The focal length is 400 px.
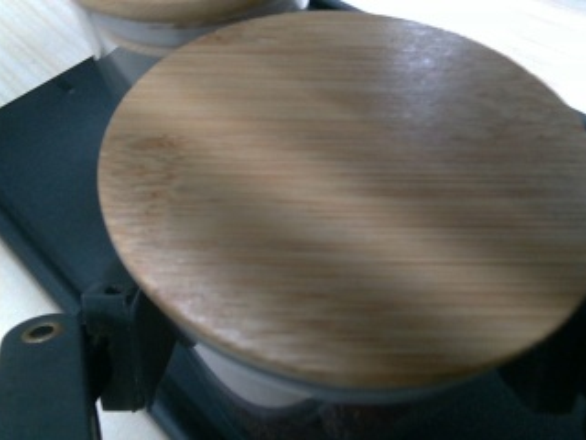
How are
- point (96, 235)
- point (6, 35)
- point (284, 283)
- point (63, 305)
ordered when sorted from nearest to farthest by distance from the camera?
point (284, 283) → point (63, 305) → point (96, 235) → point (6, 35)

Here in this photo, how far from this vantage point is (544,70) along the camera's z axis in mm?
222

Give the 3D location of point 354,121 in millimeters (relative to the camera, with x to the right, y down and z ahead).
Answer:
(8, -13, 51)

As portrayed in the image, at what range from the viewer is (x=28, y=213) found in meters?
0.15

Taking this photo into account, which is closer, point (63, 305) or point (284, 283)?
point (284, 283)

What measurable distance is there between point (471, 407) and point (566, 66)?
0.678 ft

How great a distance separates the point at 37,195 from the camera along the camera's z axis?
157 millimetres

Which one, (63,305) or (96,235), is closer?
(63,305)

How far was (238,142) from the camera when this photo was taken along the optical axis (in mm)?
49

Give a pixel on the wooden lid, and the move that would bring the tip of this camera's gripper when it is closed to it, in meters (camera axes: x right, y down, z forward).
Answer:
(354, 197), offset (0.001, -0.009, -0.067)

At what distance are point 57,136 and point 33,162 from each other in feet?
0.05

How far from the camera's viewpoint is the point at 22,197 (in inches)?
6.17

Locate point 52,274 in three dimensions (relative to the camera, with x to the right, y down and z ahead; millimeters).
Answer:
(-83, 19, 135)

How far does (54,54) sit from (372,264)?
25.0 cm

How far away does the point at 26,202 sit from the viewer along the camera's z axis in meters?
0.15

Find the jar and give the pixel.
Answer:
(262, 389)

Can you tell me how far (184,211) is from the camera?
43 millimetres

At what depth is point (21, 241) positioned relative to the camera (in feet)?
0.46
